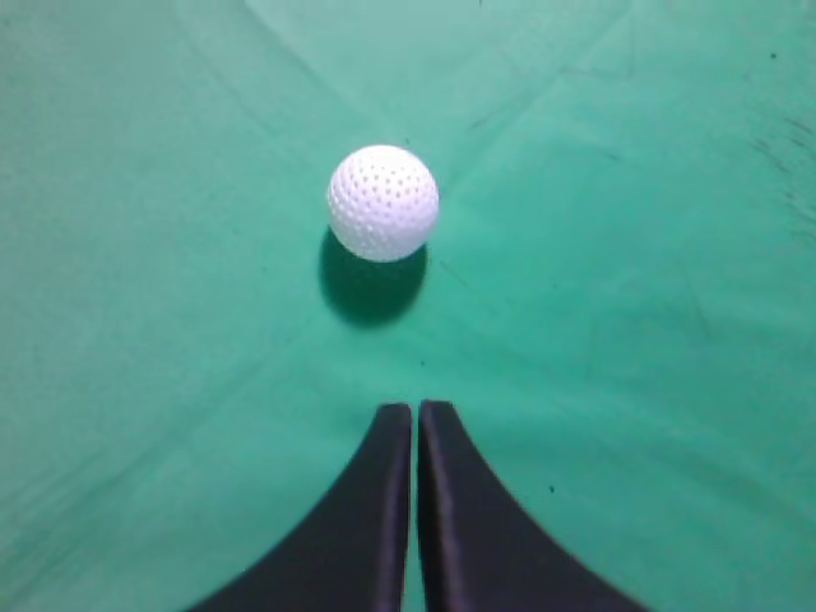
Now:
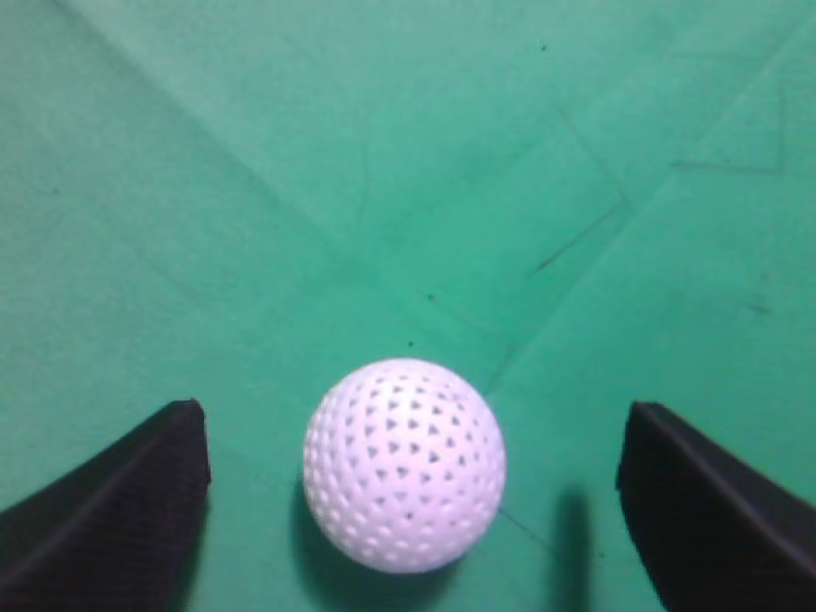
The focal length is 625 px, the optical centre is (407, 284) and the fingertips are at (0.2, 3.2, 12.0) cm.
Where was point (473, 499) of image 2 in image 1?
[416, 212]
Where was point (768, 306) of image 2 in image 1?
[619, 156]
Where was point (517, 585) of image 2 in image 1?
[451, 307]
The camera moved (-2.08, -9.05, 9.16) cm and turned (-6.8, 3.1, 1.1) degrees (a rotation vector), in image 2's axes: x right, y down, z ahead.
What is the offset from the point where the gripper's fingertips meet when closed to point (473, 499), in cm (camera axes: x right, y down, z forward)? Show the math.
Match in image 1: (416, 212)
Lens distortion: small
Corrected for the turn = (416, 212) rotated by (6.8, -3.1, -1.1) degrees = (380, 135)
Disparity in y = 135 − 499 = -364 px
Pixels from centre = 135 − 284 = -149 px
Depth = (focal length × move down − pixels from centre × move ahead) / disparity = (625 × (-9.05) − (-149) × 9.16) / (-364) = (-5656.25 − (-1364.84)) / (-364) = -4291.41 / (-364) = 11.8 cm
Right of the camera = (x − centre x) × depth / focal length = (473 − 407) × 11.8 / 625 = 1.2 cm
Down from the camera = (y − centre y) × depth / focal length = (499 − 284) × 11.8 / 625 = 4.1 cm
From the fingertips = (right, down, depth) − fingertips = (1.2, 4.1, 11.8) − (0.2, 3.2, 12.0) = (1.0, 0.9, -0.2) cm
Between the fingers? yes
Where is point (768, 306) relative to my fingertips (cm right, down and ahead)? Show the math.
Match in image 1: (619, 156)
Lens distortion: small
Corrected for the turn = (619, 156) rotated by (6.8, -3.1, -1.1) degrees = (585, 75)
Disparity in y = 75 − 306 = -231 px
Pixels from centre = 75 − 284 = -209 px
Depth = (focal length × move down − pixels from centre × move ahead) / disparity = (625 × (-9.05) − (-209) × 9.16) / (-231) = (-5656.25 − (-1914.44)) / (-231) = -3741.81 / (-231) = 16.2 cm
Right of the camera ≈ 9.2 cm
Down from the camera ≈ 0.6 cm
From the fingertips = (right, down, depth) − fingertips = (9.2, 0.6, 16.2) − (0.2, 3.2, 12.0) = (9.0, -2.6, 4.2) cm
Between the fingers? no
